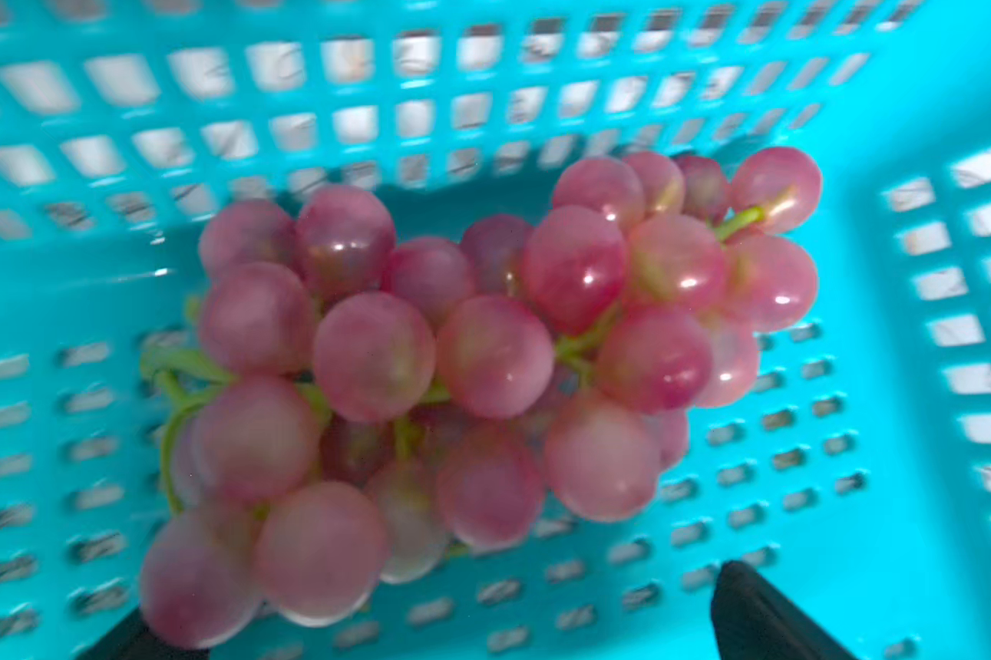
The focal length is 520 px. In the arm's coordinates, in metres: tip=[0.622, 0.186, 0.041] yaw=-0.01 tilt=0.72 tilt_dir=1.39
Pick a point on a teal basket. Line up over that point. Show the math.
Teal basket: pixel (47, 41)
Where the gripper would land: (448, 572)
Error right in the image ≈ -0.067 m
Error up in the image ≈ 0.079 m
Image right, in the arm's axes = (cos(yaw), sin(yaw)) = (cos(-0.01), sin(-0.01)) = (1.000, -0.010)
Image up, in the arm's axes = (-sin(yaw), cos(yaw)) = (0.010, 1.000)
Move = error right × image right + error up × image up = -0.067 × (1.000, -0.010) + 0.079 × (0.010, 1.000) = (-0.066, 0.080) m
New position = tip + move = (0.622, 0.186) + (-0.066, 0.080) = (0.556, 0.266) m
Distance to move = √((-0.066)² + 0.080²) = 0.104 m
Lined up already (within 0.02 m)? 0.104 ≥ 0.02, so no
